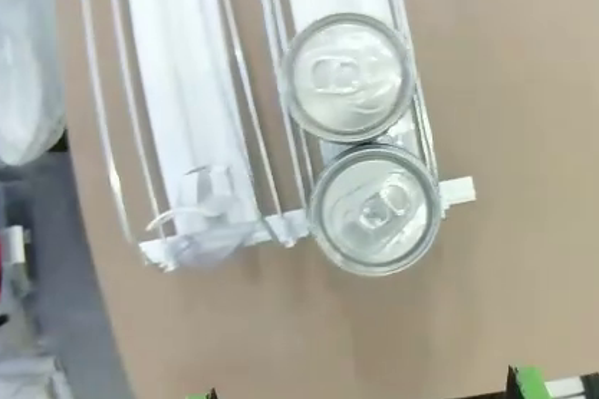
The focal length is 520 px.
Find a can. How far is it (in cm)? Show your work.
Position in the image: (348, 73)
Endpoints: (286, 99), (408, 56)
Span in pixels = sqrt((408 - 286)^2 + (99 - 56)^2) = 129 px
Physical span ≈ 5.3 cm
Distance = focal length * physical span / span in pixels = 520 * 5.3 / 129 = 21.4 cm
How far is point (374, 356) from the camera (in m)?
0.391
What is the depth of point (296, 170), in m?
0.355
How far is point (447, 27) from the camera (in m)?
0.331
